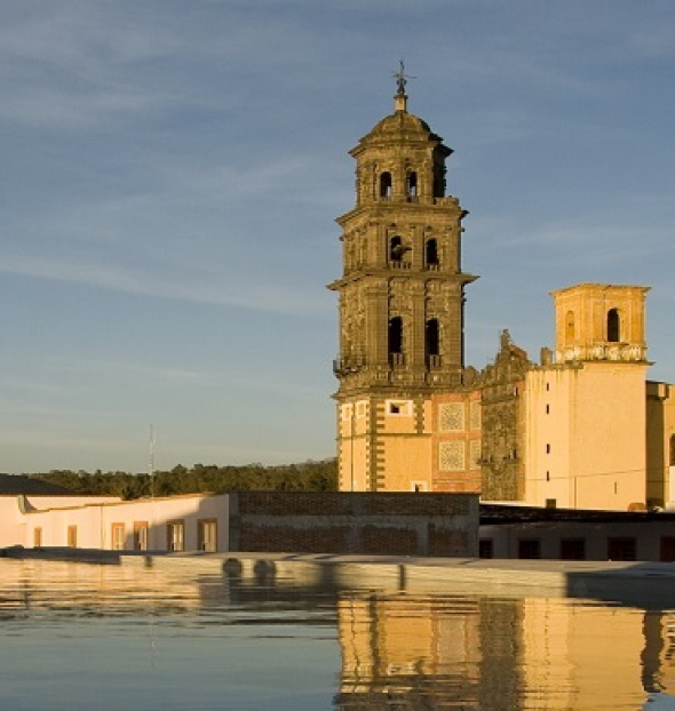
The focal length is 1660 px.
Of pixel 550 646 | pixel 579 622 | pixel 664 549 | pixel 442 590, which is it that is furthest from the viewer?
pixel 664 549

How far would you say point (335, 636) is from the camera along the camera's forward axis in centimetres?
1773

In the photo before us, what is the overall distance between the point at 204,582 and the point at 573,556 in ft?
157

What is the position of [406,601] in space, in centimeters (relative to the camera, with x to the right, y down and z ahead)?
(102, 362, 2436)

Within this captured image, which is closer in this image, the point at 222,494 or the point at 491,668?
the point at 491,668

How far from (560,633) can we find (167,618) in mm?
5115

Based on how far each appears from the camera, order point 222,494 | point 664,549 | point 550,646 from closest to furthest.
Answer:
point 550,646, point 222,494, point 664,549

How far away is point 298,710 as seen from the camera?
11.5 m

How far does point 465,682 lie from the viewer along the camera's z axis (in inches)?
515

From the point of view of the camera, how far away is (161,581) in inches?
1268

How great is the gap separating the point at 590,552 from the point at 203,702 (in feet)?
217

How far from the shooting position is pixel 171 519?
66688mm

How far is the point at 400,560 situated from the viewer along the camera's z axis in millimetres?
38938

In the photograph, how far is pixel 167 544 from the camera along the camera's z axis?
219 ft

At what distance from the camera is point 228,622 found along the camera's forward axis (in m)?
19.8

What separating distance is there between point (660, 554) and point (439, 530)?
55.4 ft

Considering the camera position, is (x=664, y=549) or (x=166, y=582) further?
(x=664, y=549)

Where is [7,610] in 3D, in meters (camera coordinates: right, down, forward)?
(-4.44, 3.44, 22.33)

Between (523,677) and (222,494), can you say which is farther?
(222,494)

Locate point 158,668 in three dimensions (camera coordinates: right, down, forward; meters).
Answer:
(-1.54, 2.69, 14.27)

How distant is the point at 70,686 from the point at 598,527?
2593 inches

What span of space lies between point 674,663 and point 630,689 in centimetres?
222

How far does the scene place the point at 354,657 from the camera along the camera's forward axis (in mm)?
15109
